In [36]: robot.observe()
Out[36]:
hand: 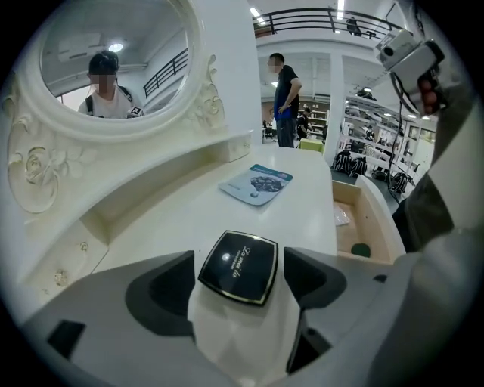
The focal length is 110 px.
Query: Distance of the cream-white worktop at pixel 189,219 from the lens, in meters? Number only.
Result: 0.174
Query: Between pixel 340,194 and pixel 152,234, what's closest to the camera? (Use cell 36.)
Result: pixel 152,234
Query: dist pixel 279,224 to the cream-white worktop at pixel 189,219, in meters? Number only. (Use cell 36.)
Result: 0.138
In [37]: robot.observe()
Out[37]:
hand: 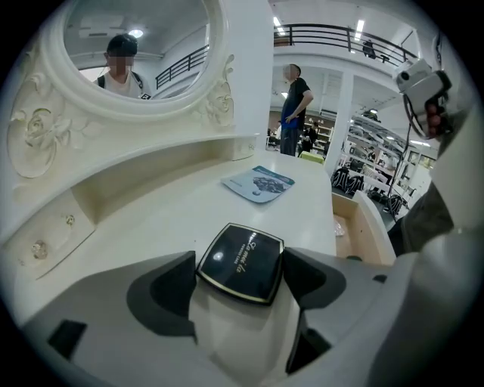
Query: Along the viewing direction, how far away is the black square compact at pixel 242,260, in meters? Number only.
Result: 0.098
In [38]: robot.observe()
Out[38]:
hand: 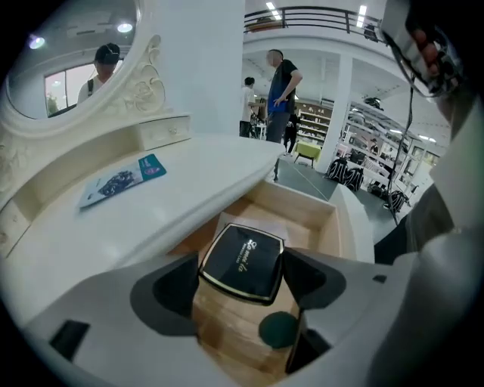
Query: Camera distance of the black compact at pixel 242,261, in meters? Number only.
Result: 0.096
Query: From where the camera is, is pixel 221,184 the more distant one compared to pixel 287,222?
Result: No
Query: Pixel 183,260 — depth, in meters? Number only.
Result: 0.076
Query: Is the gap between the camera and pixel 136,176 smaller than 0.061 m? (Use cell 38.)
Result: No
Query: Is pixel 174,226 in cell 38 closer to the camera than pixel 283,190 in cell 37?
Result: Yes
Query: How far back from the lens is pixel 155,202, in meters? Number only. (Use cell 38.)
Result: 0.101
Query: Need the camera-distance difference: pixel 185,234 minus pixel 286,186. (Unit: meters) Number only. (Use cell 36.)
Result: -0.082
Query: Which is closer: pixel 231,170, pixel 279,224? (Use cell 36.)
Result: pixel 279,224
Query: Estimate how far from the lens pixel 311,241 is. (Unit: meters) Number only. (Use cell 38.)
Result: 0.216
